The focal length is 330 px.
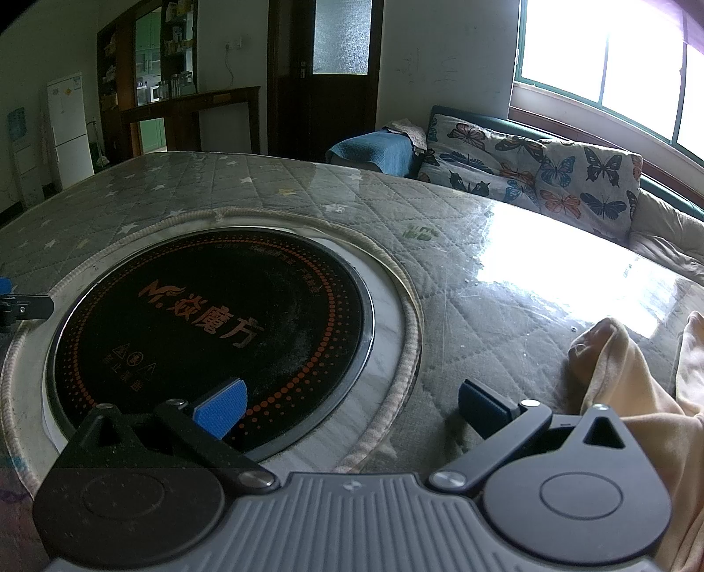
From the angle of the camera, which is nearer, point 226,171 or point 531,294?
point 531,294

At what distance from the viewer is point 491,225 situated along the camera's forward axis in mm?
324

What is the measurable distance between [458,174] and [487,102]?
0.599 metres

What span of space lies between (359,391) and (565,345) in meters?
0.141

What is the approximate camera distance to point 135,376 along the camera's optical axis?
0.498ft

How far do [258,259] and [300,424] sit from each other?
150mm

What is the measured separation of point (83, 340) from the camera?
0.547 ft

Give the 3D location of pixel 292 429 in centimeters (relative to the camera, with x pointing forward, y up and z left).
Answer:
(13.9, -5.7, 2.8)

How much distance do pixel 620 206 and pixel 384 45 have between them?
1.605 metres

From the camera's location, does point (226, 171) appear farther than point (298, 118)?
No

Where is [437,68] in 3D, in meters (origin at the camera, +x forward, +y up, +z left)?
(1.477, 1.354, -0.484)

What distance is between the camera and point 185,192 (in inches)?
14.53

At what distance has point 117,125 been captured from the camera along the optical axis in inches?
118.83

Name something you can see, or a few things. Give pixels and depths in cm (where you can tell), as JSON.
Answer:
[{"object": "black induction hob", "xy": [211, 320], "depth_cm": 19.2}, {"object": "garment", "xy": [634, 396]}]

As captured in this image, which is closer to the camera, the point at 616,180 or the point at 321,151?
the point at 616,180

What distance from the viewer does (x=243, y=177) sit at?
41.4 cm

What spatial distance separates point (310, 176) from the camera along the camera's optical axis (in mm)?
413

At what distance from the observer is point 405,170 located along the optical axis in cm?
140.1
